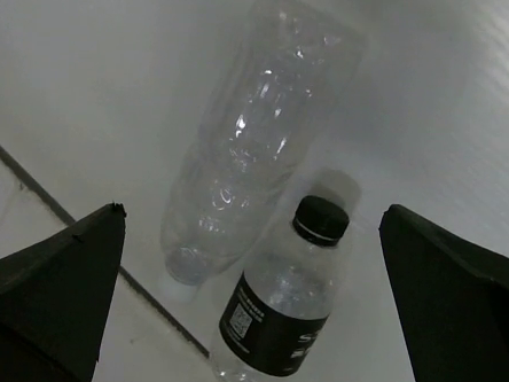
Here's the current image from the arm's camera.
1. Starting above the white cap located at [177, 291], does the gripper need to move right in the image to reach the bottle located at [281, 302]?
yes
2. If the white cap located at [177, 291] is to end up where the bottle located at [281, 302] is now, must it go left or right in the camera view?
right
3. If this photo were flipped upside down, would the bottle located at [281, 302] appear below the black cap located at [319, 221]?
no
